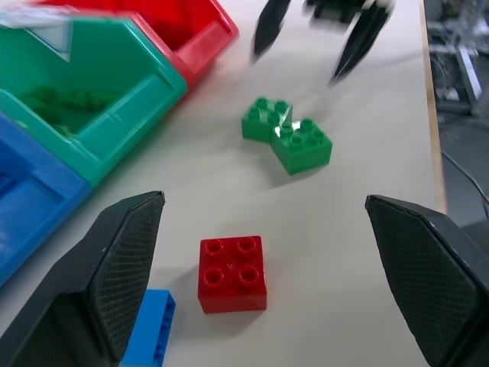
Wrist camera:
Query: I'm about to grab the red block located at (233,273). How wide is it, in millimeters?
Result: approximately 32 mm
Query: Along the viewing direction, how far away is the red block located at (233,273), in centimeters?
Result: approximately 15 cm
